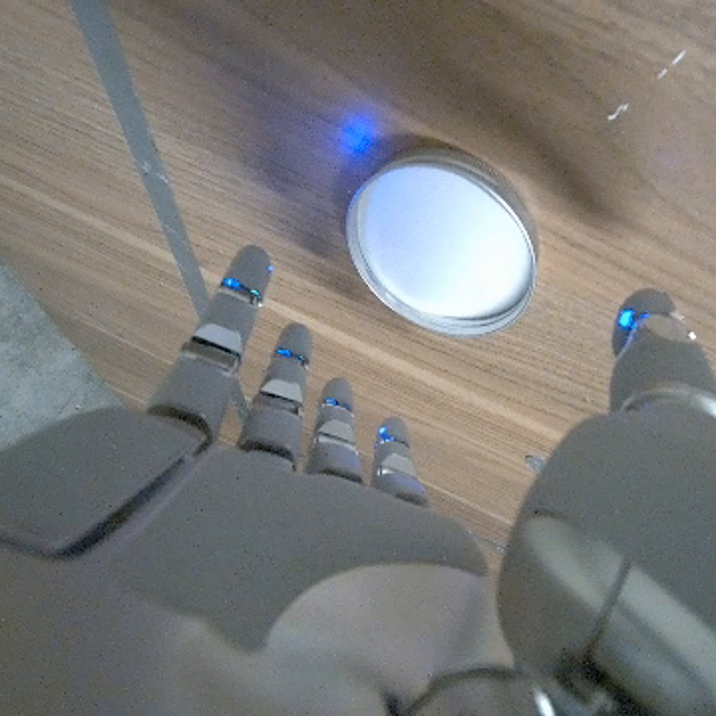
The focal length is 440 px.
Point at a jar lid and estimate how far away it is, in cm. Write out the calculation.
Location: (442, 243)
Endpoints: (375, 174), (518, 317)
Span in the image = sqrt((518 - 375)**2 + (317 - 174)**2) = 202 px
Actual span ~ 8.0 cm
Depth = focal length * actual span / span in the image = 440 * 8.0 / 202 = 17.4 cm
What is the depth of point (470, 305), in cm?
20.4
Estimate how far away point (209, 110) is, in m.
0.184
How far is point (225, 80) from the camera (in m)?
0.171
